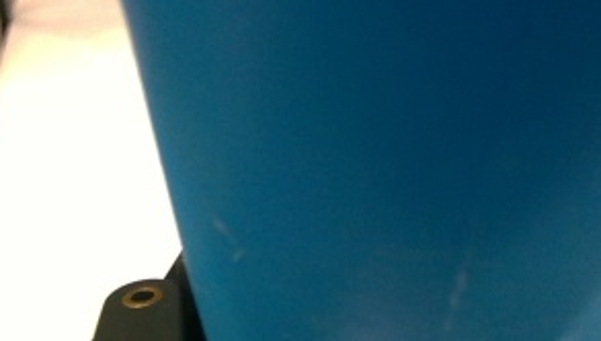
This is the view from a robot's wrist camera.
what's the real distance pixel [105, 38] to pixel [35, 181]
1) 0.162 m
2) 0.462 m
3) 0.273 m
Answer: 1
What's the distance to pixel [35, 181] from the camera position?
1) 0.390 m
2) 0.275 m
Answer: 2
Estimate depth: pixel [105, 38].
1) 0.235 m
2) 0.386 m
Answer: 2
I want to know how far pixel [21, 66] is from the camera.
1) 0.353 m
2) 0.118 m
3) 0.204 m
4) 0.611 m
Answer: 1
